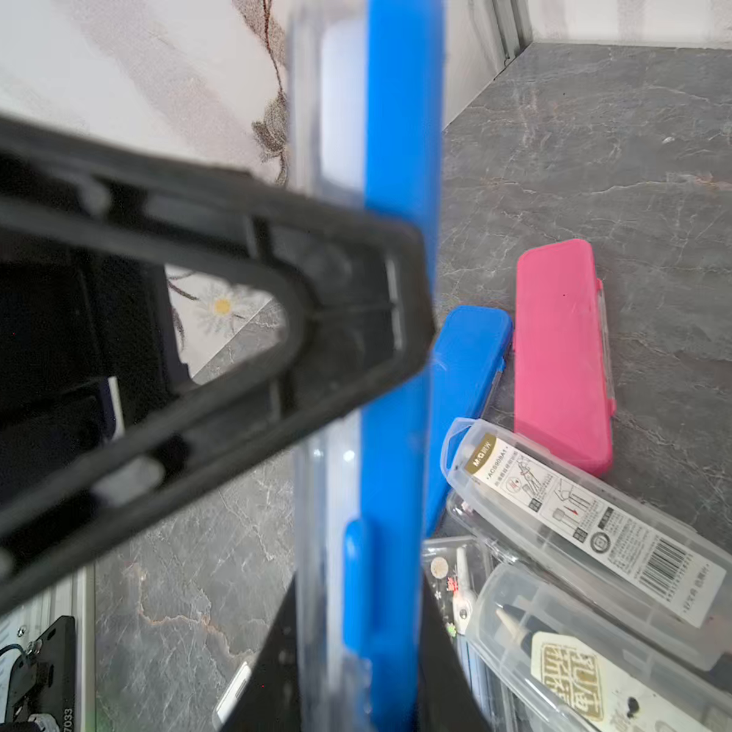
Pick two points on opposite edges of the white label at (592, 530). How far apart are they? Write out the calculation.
Real size ≈ 2.3 cm
Opposite edges: (581, 548), (611, 503)
Size in the image = √((611 − 581)² + (548 − 503)²) = 54 px
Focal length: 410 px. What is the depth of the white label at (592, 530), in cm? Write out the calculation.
Depth = focal length × real size / size in the image = 410 × 2.3 / 54 = 17.5 cm
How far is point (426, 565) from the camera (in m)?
0.236
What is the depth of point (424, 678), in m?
0.064
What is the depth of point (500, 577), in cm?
19.9
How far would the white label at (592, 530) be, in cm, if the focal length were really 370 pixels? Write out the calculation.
Depth = focal length × real size / size in the image = 370 × 2.3 / 54 = 15.8 cm
